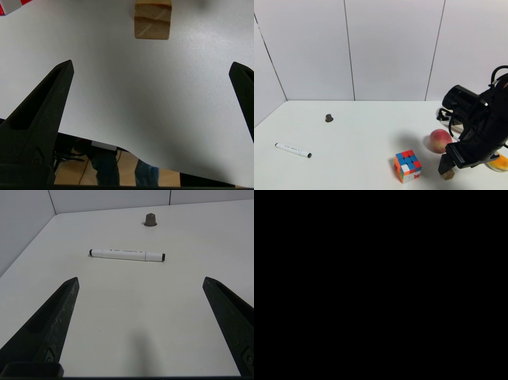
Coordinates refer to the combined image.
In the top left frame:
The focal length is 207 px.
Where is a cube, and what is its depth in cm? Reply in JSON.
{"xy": [152, 18], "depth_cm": 13.4}
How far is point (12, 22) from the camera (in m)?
0.180
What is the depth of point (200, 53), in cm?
18.1
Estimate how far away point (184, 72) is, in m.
0.193
